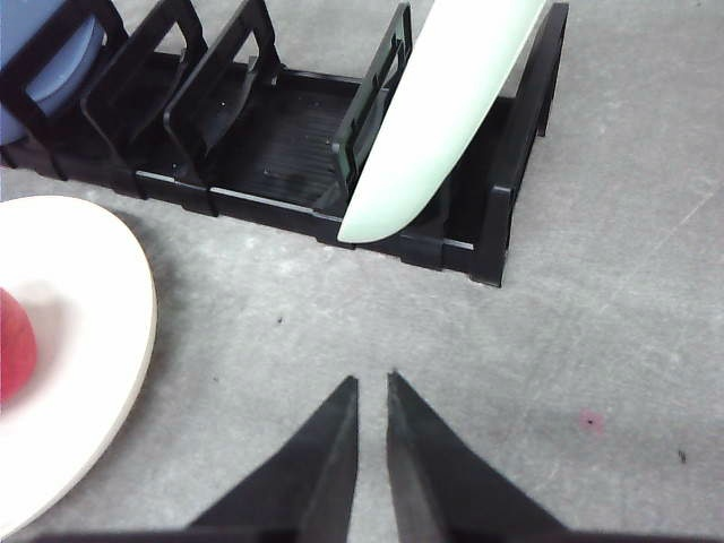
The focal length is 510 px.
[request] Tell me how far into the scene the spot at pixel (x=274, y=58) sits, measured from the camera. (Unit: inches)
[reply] ~13.1 in
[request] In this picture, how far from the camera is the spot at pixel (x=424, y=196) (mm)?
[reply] ~181 mm
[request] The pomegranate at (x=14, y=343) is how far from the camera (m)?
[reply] ~0.248 m
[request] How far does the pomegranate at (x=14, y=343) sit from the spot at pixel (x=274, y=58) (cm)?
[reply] ~22.2 cm
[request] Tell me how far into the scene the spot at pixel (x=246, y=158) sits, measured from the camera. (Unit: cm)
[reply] ~32.7 cm
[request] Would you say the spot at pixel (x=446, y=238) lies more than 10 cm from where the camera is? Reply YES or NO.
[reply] YES
